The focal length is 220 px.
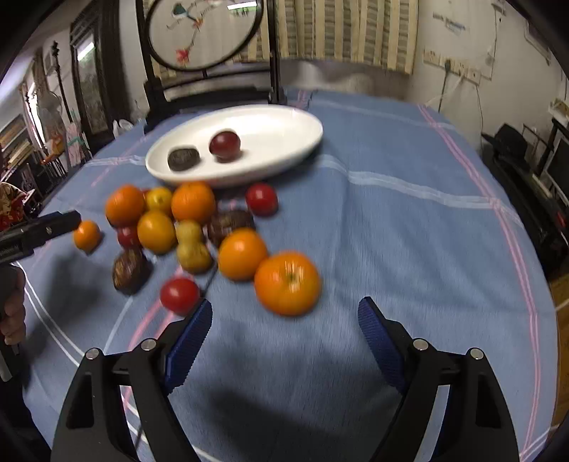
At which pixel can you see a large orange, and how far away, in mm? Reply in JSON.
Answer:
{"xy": [287, 283], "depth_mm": 131}

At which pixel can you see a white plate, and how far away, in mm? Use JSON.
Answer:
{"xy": [285, 135], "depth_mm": 315}

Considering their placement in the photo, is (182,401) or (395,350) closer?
(395,350)

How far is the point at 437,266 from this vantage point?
16.1 cm

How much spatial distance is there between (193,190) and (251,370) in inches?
6.40

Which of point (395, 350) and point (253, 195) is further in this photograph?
point (253, 195)

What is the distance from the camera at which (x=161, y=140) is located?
29.1 cm

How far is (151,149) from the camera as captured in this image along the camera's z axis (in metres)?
0.268

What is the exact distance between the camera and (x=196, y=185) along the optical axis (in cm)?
19.6

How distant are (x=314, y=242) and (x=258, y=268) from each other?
0.058m

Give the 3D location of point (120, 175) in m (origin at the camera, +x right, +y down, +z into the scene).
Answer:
(-0.301, -0.121, 0.301)

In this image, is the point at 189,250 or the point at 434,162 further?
the point at 434,162

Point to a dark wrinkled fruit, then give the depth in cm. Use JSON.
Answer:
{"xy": [183, 159], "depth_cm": 25.0}

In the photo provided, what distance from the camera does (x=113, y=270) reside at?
0.506 ft

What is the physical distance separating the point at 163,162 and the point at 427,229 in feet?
1.164

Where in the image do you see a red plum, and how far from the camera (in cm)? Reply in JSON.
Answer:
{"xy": [225, 144], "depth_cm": 25.0}

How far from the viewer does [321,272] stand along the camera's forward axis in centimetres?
16.7

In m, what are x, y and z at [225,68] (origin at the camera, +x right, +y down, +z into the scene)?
(-0.314, -0.906, 0.846)

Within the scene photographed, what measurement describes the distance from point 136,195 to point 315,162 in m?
0.210

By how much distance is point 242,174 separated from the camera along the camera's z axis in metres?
0.205

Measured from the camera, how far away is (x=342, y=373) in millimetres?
117
